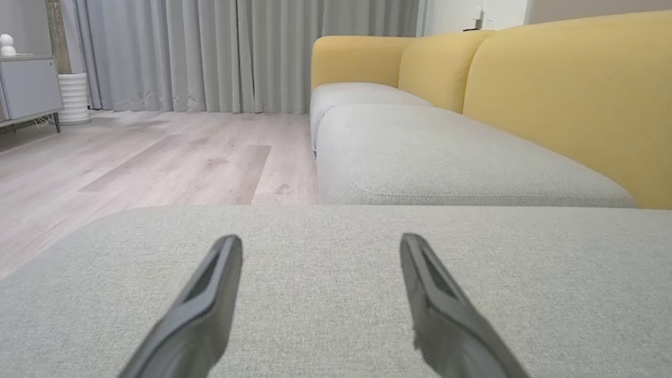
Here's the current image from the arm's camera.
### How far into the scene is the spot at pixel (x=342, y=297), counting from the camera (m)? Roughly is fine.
It's roughly 0.30 m from the lens.

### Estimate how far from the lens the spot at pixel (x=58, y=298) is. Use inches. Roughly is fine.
About 12 in from the camera.

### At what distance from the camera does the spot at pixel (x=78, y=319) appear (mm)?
Close to 271 mm.

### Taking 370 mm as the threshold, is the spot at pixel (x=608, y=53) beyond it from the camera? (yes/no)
Yes.

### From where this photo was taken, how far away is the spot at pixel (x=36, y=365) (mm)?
Roughly 228 mm.

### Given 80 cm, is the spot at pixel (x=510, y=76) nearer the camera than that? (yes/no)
No.

